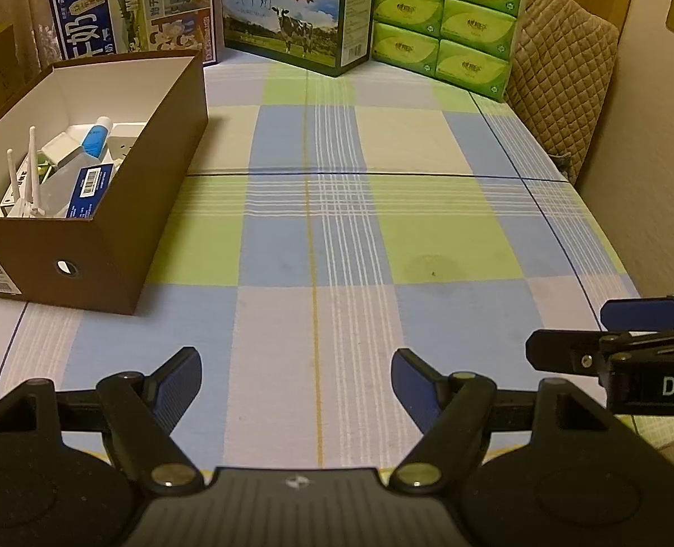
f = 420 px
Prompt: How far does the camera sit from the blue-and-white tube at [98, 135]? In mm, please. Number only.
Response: 487

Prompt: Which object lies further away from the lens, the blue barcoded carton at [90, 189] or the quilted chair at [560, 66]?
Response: quilted chair

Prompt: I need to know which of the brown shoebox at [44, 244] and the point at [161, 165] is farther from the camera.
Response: point at [161, 165]

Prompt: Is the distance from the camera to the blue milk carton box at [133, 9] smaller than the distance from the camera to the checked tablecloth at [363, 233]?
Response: no

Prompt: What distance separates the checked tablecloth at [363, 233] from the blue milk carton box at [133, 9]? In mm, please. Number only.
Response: 527

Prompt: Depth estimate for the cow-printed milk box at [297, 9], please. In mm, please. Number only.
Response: 610

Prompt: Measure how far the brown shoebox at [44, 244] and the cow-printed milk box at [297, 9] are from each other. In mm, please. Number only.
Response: 572

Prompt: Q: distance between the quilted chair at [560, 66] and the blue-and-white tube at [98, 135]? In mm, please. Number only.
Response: 956

